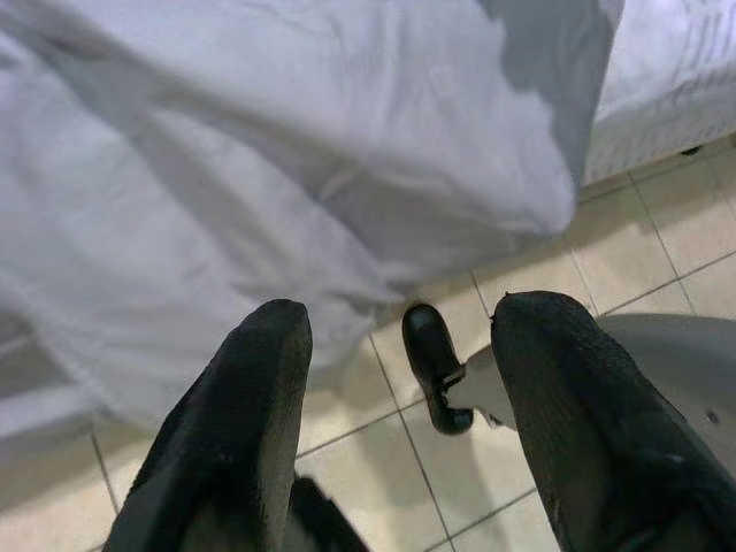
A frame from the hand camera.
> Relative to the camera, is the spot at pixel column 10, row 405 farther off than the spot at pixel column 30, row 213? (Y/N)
Y
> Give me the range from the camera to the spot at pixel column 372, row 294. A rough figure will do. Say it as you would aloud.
Twenty centimetres
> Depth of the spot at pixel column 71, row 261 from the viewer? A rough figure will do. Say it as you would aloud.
Sixteen centimetres
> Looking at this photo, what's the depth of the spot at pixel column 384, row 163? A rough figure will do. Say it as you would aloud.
Fifteen centimetres
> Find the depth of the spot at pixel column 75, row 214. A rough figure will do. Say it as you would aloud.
Fifteen centimetres
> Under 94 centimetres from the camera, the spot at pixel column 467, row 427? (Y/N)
Y
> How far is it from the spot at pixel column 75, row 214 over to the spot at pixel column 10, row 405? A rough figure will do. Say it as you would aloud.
Eighteen centimetres
